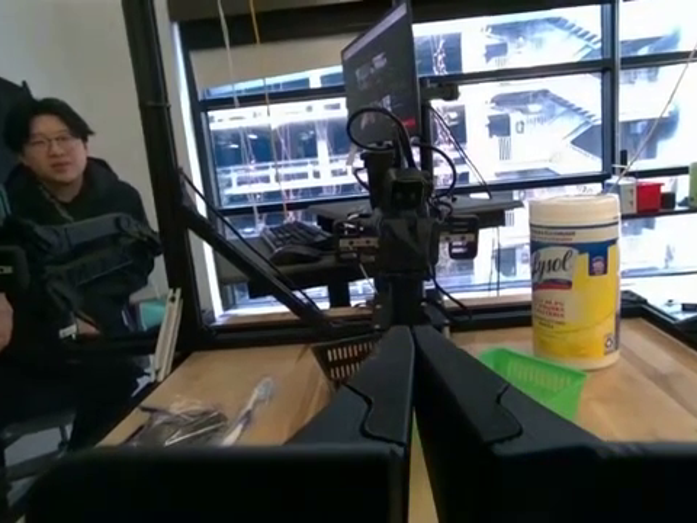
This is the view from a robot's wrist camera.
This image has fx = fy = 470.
[INFO] depth difference (the surface at (233, 82) farther than the surface at (490, 336)) (feet): 9.1
